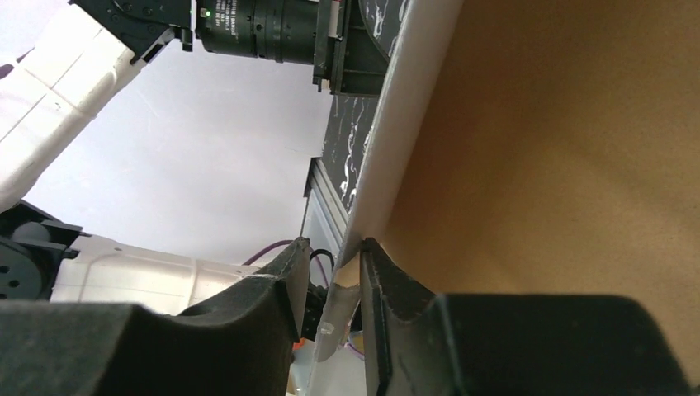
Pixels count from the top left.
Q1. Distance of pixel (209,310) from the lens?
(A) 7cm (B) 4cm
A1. A

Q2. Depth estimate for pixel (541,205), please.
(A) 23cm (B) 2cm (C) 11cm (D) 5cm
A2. A

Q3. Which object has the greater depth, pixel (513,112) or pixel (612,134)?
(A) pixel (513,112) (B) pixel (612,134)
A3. A

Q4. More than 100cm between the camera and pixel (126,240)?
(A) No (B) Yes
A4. A

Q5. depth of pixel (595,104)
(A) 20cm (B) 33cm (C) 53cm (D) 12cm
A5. A

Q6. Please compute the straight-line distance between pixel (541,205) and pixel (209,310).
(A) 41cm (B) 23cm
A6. B

